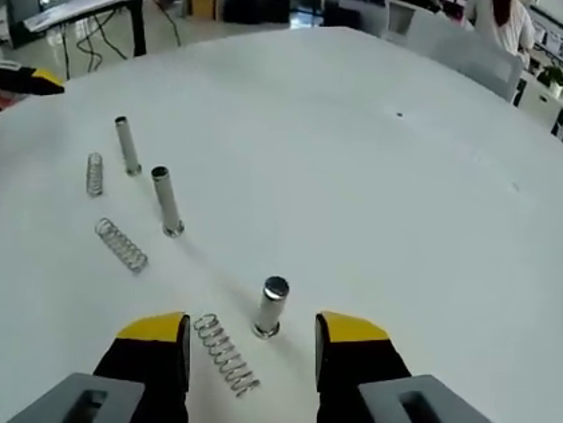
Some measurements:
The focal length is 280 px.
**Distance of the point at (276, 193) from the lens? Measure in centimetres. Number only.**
24.5

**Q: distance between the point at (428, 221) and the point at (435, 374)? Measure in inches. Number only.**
5.5

